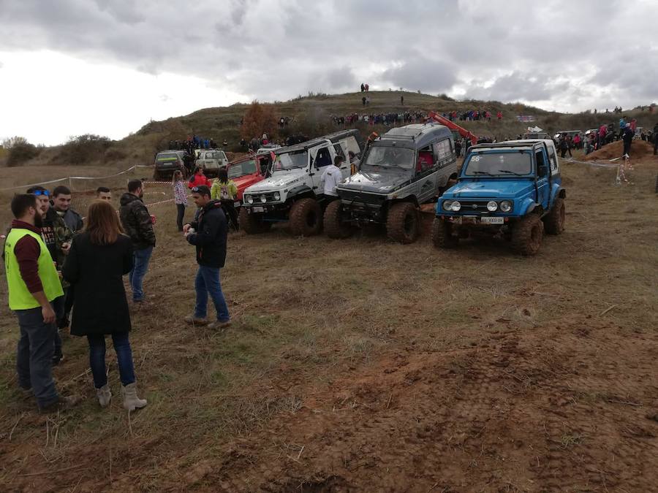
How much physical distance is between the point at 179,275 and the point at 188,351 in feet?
10.1

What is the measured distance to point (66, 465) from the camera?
3100 mm

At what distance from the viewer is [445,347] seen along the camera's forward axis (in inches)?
179

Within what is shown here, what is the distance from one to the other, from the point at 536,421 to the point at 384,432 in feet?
3.32

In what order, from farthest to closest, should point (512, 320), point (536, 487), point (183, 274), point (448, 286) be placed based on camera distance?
point (183, 274) → point (448, 286) → point (512, 320) → point (536, 487)

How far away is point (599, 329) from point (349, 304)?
272cm

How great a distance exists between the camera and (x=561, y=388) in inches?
140

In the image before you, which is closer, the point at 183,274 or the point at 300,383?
the point at 300,383

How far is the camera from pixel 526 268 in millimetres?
7164

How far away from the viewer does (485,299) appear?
5.83 m

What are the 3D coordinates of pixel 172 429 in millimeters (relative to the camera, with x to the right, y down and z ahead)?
(-1132, 1331, 3400)

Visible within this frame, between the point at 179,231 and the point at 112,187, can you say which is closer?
the point at 179,231

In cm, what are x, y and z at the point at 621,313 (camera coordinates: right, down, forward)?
(328, 75, 525)

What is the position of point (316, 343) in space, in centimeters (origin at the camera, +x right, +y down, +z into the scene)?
(-13, 99, 478)

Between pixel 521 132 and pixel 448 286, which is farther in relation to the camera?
pixel 521 132

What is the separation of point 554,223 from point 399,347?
5.90 meters

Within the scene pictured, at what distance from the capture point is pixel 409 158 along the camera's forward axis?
9344 millimetres

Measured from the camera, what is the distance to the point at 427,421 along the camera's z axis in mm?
3244

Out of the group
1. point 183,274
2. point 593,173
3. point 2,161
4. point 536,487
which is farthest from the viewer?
point 2,161

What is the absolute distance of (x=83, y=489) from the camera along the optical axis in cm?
287

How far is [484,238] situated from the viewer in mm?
8914

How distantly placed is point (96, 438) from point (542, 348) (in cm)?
370

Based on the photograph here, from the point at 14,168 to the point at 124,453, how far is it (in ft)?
107
